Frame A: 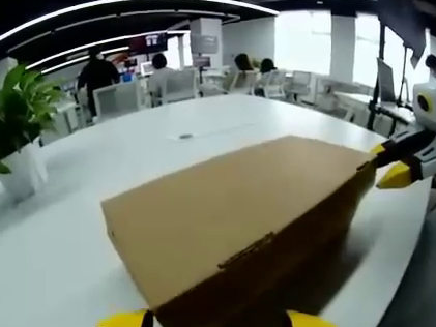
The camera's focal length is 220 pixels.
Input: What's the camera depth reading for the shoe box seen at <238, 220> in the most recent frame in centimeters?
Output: 13.7
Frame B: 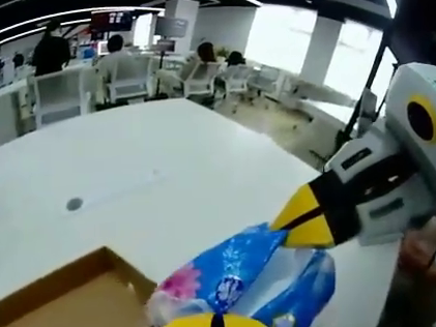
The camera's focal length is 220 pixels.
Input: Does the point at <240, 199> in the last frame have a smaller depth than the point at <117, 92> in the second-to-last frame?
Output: yep
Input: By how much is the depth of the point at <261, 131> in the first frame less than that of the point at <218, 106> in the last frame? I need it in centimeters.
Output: 296.7
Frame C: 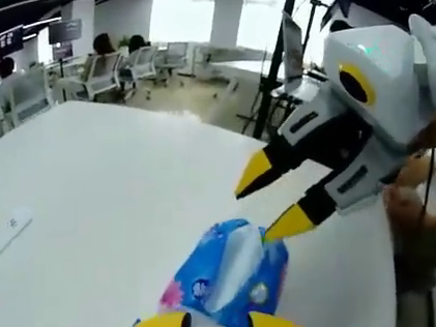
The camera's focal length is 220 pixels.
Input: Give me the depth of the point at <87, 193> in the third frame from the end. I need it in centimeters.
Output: 39.2
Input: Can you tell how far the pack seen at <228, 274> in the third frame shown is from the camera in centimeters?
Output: 17.6
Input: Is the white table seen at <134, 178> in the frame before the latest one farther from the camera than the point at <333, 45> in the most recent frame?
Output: yep
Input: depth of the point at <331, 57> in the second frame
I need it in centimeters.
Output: 364.2
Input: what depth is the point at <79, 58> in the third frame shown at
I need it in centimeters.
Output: 257.1
